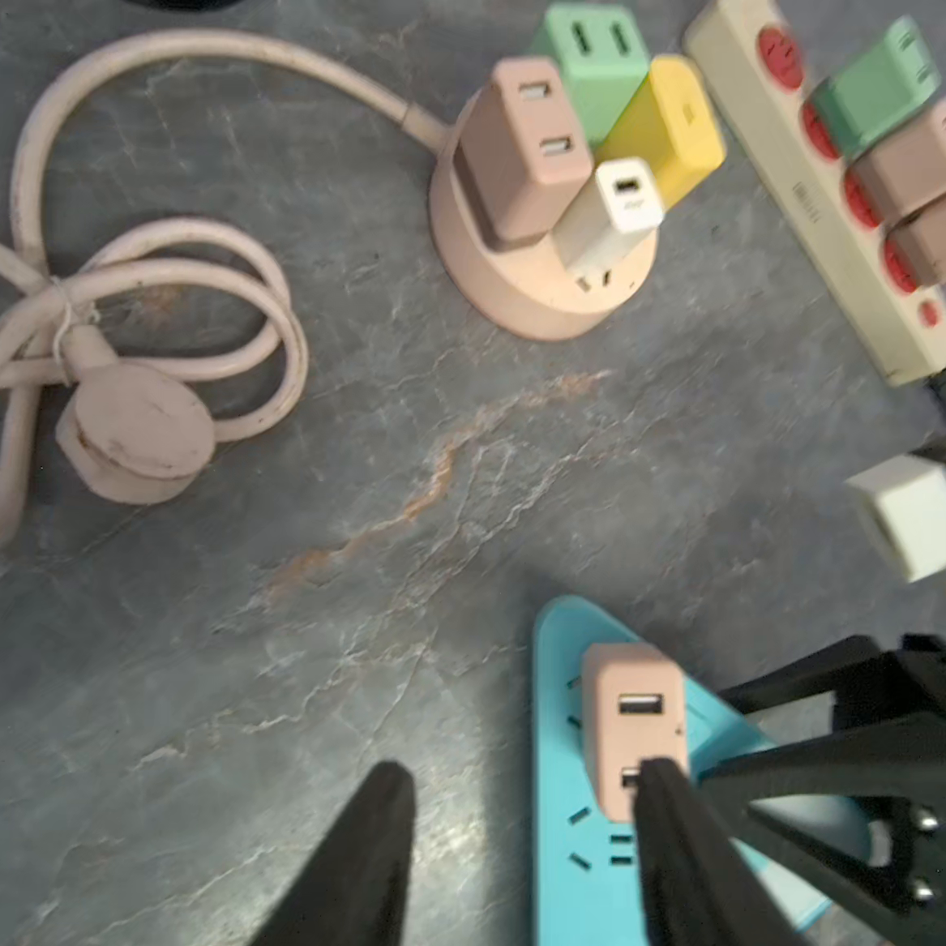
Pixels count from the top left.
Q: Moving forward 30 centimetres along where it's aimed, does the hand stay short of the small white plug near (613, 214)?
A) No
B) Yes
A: A
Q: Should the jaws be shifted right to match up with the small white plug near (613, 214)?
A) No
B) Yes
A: B
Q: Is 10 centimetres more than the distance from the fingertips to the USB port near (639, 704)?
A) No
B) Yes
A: B
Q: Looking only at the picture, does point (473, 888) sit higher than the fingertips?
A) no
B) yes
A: A
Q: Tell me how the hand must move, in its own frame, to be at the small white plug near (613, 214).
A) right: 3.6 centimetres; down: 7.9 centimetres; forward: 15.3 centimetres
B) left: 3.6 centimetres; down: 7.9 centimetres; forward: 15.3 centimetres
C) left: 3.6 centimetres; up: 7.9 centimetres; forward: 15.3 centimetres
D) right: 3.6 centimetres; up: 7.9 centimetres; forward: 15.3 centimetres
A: D
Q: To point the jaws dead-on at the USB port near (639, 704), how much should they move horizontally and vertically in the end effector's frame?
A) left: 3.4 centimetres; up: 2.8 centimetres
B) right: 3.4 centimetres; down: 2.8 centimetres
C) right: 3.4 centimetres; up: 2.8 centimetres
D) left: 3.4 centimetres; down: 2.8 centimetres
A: B
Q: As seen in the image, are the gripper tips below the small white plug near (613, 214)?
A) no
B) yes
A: B
